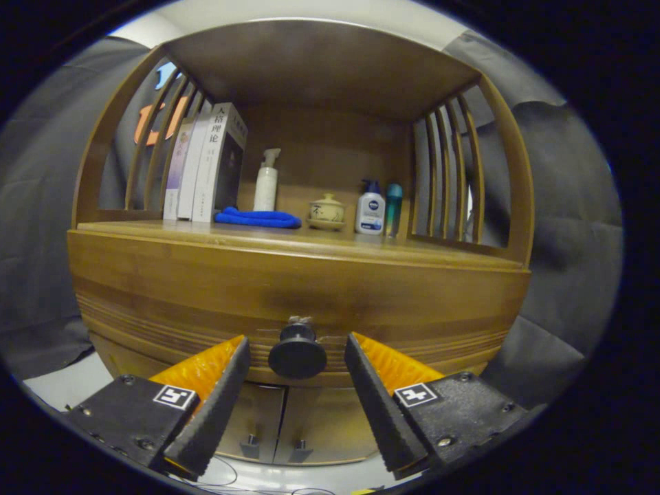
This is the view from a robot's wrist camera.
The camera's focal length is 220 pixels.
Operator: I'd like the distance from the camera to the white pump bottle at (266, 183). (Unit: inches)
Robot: 17 in
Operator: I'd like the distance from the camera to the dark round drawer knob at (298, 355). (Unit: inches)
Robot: 5 in
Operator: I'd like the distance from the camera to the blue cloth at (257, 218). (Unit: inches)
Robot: 13 in
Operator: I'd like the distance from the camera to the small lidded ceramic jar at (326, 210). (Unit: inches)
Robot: 17 in
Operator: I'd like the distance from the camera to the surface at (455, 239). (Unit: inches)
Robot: 14 in
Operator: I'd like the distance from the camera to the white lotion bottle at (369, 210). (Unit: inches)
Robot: 19 in
